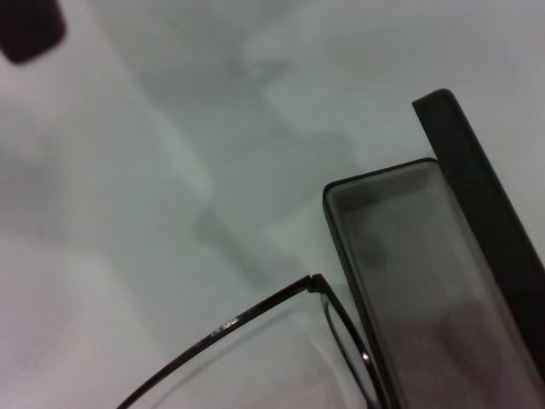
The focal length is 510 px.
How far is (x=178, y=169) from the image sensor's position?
29.0 centimetres

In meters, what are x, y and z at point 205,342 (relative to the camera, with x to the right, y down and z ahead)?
(-0.035, 0.066, 0.249)

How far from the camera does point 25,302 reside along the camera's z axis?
0.26m

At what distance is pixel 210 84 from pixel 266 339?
0.514 feet

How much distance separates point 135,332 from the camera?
25.2cm

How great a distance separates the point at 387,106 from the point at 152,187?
0.14 m

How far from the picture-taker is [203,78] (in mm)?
316

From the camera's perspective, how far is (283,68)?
31.9 cm

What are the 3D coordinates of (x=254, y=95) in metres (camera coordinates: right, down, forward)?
(-0.015, -0.067, 0.311)

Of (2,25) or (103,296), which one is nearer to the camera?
(103,296)

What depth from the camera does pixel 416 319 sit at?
0.25 metres

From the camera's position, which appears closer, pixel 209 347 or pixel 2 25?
pixel 209 347

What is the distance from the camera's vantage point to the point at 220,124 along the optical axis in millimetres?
302

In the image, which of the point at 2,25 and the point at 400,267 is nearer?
the point at 400,267

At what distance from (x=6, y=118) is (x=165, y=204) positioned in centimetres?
11.4

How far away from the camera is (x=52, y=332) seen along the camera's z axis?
253 mm

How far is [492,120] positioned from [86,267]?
0.783 feet

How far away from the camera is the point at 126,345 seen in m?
0.25

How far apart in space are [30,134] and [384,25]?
0.741 ft

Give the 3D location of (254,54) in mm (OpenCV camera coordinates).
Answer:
(-15, -95, 324)

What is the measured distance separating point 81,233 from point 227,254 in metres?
0.08
